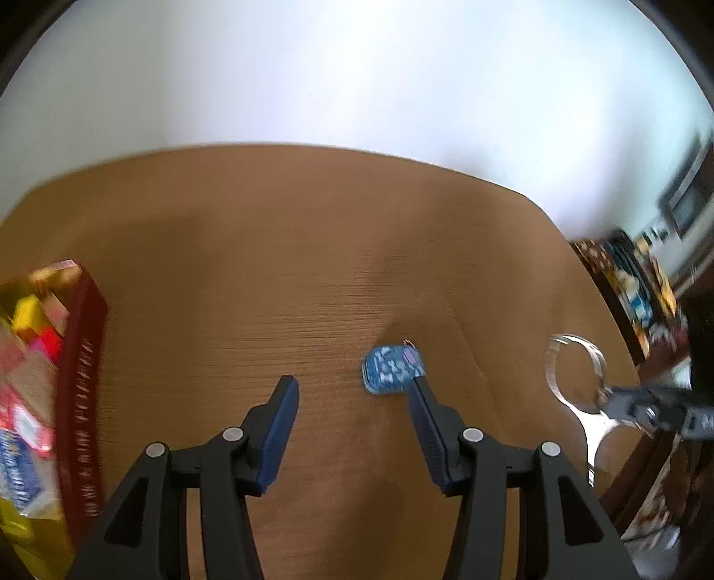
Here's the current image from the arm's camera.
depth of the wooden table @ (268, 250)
The wooden table @ (268, 250) sits 9.9 in from the camera.

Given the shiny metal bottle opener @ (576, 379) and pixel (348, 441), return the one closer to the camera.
Weighing the shiny metal bottle opener @ (576, 379) against pixel (348, 441) for camera distance, the nearer is pixel (348, 441).

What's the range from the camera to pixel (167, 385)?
In camera coordinates, pixel (167, 385) has a depth of 6.2 in.

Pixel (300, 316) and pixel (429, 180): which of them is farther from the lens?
In this photo, of pixel (300, 316) and pixel (429, 180), the more distant one is pixel (429, 180).

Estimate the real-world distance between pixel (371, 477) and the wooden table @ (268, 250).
Measured in 3D, the distance from pixel (371, 477) to the wooden table @ (268, 250) is 8.4 in.

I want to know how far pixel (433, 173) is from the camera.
In this image, the depth of pixel (433, 173) is roughly 18.1 in.

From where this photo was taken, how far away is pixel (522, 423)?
Pixel (522, 423) has a depth from the camera of 8.0 in.

